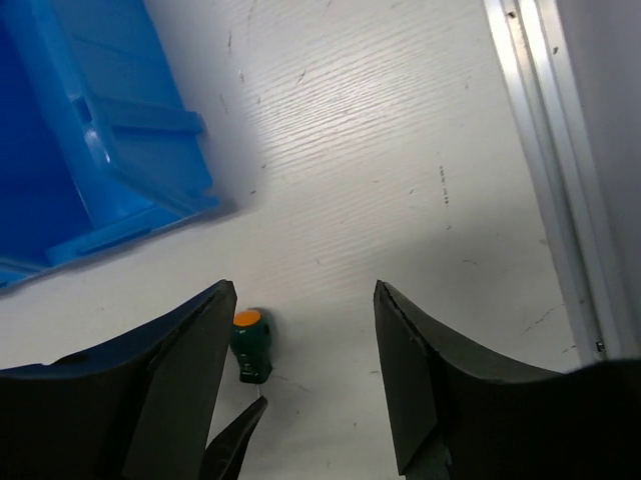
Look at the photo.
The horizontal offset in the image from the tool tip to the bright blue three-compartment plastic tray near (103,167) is 0.11 metres to the left.
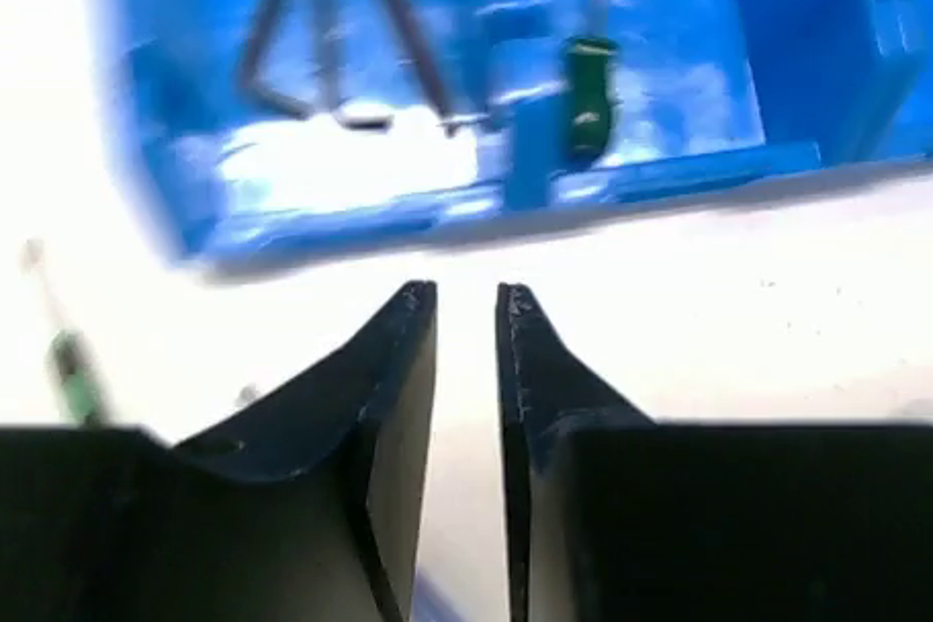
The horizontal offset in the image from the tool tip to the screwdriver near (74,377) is 0.19 metres to the left.
